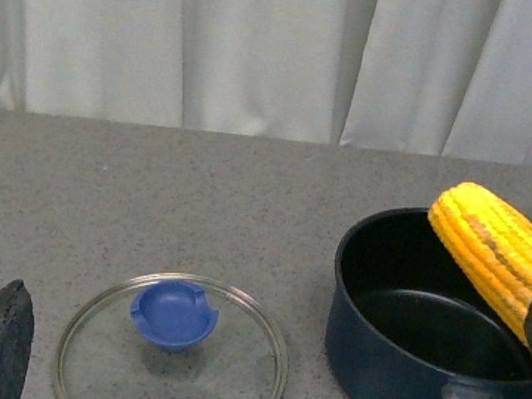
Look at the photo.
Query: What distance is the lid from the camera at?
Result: 17.0 inches
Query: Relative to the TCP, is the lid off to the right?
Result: No
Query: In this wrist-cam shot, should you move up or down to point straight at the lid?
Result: Down
